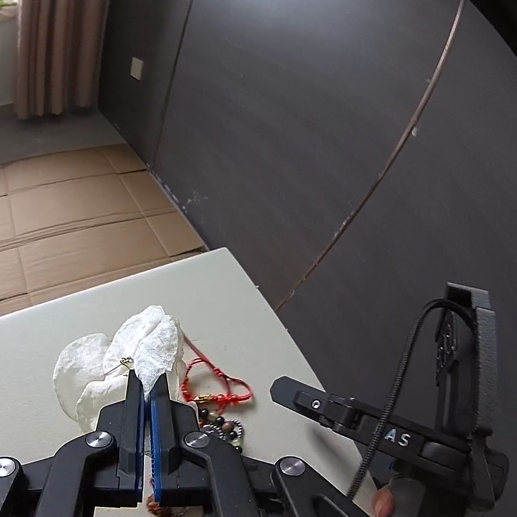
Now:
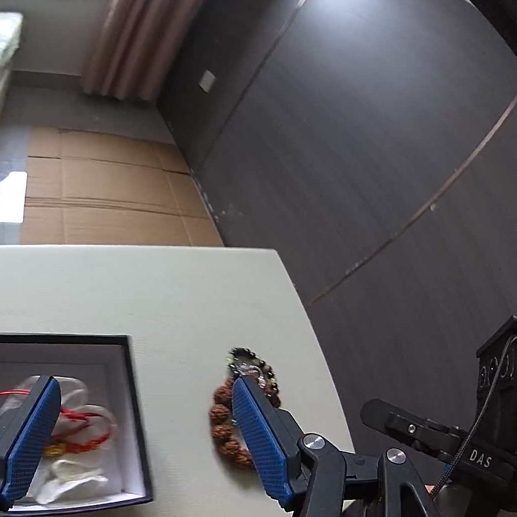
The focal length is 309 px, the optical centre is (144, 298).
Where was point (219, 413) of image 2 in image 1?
[157, 506]
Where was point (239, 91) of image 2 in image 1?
[169, 68]
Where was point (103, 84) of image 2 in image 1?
[36, 103]
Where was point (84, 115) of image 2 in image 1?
[25, 142]
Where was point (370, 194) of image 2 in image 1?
[338, 136]
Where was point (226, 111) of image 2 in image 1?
[163, 92]
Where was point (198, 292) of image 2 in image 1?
hidden
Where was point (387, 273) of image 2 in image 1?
[381, 224]
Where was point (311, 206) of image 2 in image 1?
[276, 168]
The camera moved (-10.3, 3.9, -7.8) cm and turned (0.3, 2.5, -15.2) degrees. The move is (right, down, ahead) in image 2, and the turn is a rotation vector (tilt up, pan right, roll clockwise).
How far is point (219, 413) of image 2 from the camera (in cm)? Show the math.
Same point in image 1: (157, 506)
Lens distortion: too large to triangulate
Estimated depth: about 25.5 cm
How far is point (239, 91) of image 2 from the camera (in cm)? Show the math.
Same point in image 1: (169, 68)
Lens distortion: too large to triangulate
Estimated depth: about 90.9 cm
